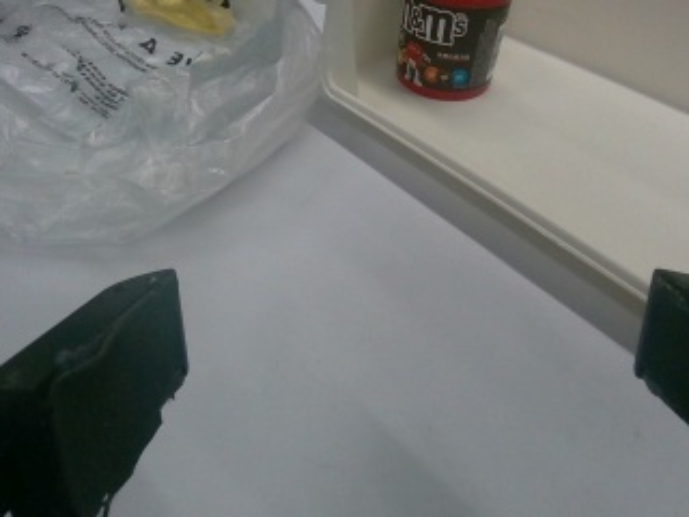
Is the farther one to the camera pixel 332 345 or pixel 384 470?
pixel 332 345

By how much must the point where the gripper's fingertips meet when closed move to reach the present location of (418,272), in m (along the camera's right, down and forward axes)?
(0.018, 0.000, 0.095)

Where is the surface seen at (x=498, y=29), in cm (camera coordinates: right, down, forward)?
(9.0, -13.4, 26.7)

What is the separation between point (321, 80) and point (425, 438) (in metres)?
0.19

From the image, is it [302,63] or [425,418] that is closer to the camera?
[425,418]

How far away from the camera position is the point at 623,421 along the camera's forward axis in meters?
0.16

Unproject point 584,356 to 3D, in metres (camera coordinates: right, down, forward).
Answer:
(0.095, 0.039, 0.180)

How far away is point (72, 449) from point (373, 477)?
0.375 ft

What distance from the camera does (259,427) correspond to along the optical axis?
0.530 feet

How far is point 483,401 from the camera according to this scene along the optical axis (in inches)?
6.62

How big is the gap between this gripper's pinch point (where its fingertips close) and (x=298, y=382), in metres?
0.08

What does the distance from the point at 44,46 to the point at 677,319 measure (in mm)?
361

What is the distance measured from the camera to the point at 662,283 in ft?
0.25

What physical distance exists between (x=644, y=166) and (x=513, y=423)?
0.600 ft

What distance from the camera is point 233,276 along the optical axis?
0.20 m

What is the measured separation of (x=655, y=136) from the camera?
0.907ft

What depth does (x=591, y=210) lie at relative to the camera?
0.23 metres

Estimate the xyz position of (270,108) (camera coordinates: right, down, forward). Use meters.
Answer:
(-0.032, -0.066, 0.208)

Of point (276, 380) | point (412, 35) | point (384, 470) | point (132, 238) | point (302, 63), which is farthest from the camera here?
point (412, 35)

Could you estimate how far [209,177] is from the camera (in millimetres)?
193

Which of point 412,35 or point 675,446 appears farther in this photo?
point 412,35

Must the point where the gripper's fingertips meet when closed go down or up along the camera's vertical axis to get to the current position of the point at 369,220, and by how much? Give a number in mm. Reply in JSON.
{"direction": "up", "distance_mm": 25}

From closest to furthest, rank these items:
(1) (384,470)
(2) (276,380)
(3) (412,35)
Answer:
(1) (384,470) < (2) (276,380) < (3) (412,35)

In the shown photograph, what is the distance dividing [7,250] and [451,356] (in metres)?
0.19

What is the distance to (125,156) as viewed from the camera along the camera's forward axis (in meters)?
0.22

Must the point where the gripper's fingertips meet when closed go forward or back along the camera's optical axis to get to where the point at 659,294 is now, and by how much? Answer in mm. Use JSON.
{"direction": "back", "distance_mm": 35}

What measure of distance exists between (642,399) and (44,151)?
27.3cm
